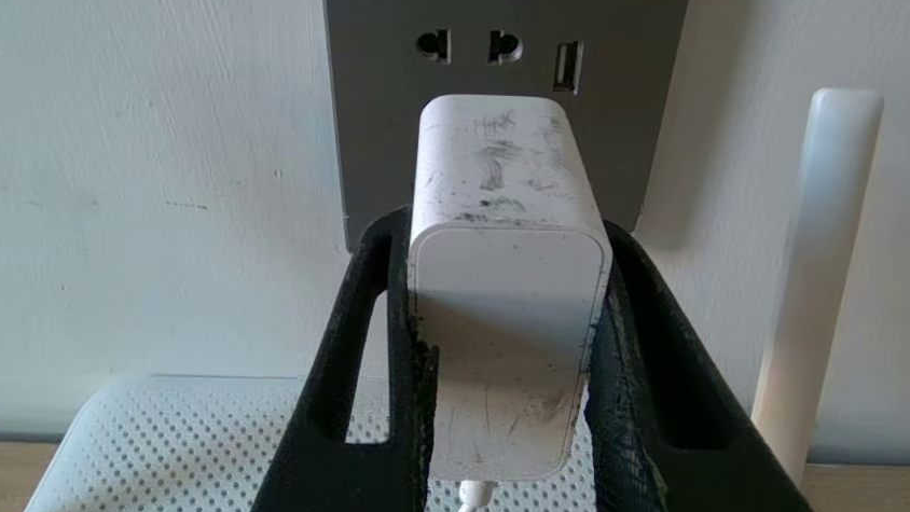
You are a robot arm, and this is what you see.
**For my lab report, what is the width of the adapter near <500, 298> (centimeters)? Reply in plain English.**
The adapter near <500, 298> measures 2.8 cm across.

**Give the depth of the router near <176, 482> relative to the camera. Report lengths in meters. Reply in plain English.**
From the lens, the router near <176, 482> is about 0.240 m away.

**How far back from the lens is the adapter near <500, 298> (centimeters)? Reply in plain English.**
Measured from the camera, the adapter near <500, 298> is 10.2 cm away.

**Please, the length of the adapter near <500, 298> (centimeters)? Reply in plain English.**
The true length of the adapter near <500, 298>, not its pixel size, is 7.0 cm.

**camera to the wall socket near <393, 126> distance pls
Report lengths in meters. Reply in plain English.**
The wall socket near <393, 126> sits 0.197 m from the camera.

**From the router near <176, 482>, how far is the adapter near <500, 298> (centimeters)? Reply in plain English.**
Taking depth into account, the router near <176, 482> and the adapter near <500, 298> are 18.3 cm apart.

